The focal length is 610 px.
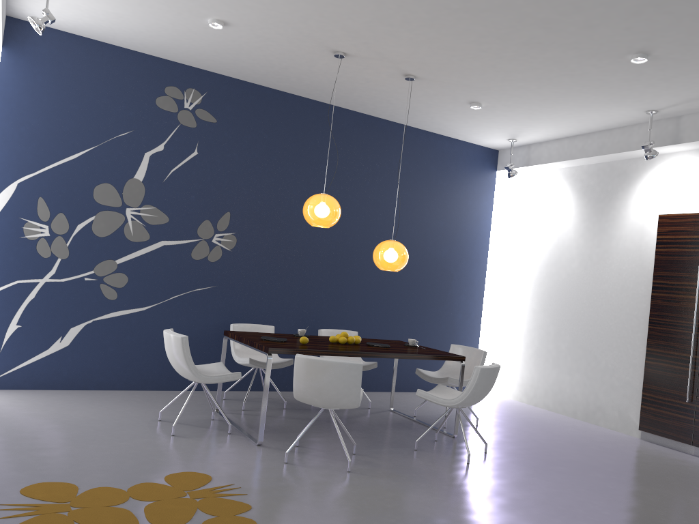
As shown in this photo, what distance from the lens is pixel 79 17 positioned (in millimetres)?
5516

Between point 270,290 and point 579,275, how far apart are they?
388 cm

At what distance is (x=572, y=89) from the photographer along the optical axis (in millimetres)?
5955

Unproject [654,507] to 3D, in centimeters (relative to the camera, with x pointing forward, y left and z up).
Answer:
(436, -220, -177)

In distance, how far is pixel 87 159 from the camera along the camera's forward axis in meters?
6.04

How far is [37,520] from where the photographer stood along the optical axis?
10.0 feet

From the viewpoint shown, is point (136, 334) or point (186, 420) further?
point (136, 334)

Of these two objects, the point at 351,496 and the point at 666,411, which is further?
the point at 666,411

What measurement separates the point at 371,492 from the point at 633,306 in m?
4.41

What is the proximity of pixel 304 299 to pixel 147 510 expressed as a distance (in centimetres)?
409

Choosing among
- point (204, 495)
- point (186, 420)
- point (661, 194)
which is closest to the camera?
point (204, 495)

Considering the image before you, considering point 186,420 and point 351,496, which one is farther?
point 186,420

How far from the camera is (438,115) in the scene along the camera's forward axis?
24.1 feet

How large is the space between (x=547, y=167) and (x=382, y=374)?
355cm

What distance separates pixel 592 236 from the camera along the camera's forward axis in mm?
7548

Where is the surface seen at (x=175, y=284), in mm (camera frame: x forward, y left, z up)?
(6501, 1873, -246)

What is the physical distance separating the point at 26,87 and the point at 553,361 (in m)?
6.77

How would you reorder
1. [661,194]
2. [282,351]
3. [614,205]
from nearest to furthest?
1. [282,351]
2. [661,194]
3. [614,205]

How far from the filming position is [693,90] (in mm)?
5643

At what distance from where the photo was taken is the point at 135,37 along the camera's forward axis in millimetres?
5853

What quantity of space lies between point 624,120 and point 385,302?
352 cm

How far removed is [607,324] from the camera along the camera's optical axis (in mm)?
7225

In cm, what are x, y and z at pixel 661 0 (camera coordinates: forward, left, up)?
(410, -211, 177)
